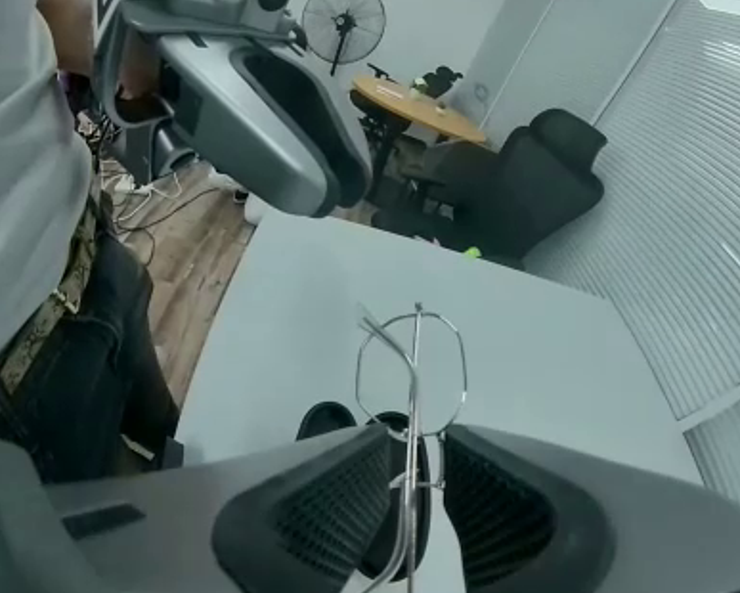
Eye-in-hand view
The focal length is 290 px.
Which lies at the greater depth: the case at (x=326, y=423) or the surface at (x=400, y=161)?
the surface at (x=400, y=161)
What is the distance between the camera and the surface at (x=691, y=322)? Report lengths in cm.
It's about 47.5 centimeters away.
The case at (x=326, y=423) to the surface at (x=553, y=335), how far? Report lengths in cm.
Approximately 48.5 centimeters.
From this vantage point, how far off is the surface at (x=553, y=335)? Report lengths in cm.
Maybe 52.2 centimeters.
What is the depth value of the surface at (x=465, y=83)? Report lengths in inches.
Roughly 86.3 inches.
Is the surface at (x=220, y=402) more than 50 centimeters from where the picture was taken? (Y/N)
N
